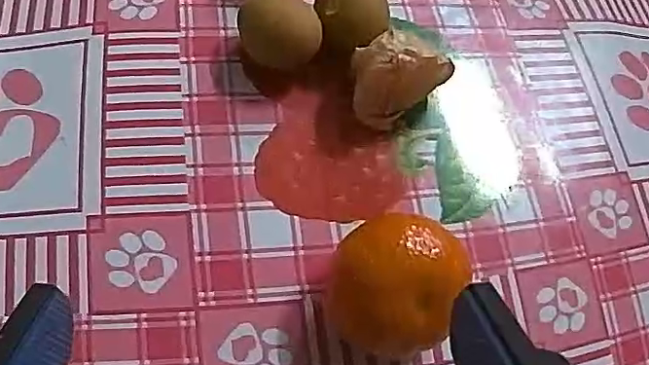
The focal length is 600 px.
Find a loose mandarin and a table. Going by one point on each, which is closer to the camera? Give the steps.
Loose mandarin: pixel (402, 281), depth ≈ 13.7 cm
Table: pixel (178, 155), depth ≈ 17.9 cm
Compare the depths: 13.7 < 17.9
Closer: loose mandarin
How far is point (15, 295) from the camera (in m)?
0.154
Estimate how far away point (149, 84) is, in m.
0.189
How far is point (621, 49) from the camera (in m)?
0.219
